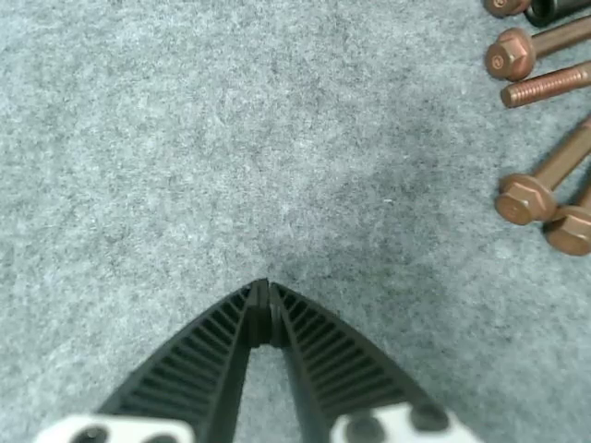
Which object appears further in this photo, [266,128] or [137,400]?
[266,128]

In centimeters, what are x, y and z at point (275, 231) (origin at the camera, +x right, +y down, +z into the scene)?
(-0.7, 0.4, 16.4)

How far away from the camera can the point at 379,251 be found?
0.16m

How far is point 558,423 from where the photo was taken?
0.463 feet

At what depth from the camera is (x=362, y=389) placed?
81 mm

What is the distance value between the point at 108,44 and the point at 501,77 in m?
0.17

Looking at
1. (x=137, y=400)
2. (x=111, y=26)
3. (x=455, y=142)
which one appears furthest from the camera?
(x=111, y=26)

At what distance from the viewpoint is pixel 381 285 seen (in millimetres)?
156

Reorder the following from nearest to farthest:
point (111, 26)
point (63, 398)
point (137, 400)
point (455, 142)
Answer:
point (137, 400), point (63, 398), point (455, 142), point (111, 26)

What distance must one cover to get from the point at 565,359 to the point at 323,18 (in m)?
0.17

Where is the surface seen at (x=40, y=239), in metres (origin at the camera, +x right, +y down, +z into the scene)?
(-0.101, 0.007, 0.167)

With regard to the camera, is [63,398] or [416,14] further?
[416,14]

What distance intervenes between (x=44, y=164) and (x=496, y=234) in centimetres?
18.5

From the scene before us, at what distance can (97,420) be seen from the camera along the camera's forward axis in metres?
0.07

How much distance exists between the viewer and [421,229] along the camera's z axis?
0.531 feet

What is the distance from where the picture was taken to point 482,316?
5.98 inches

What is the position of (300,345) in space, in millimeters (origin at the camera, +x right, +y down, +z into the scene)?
(2, 29, 97)

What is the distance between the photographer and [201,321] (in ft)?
0.35

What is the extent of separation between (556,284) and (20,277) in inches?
8.01

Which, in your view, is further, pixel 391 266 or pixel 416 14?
pixel 416 14

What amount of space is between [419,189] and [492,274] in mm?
42

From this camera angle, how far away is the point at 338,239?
0.16 meters

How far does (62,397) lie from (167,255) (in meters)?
0.06
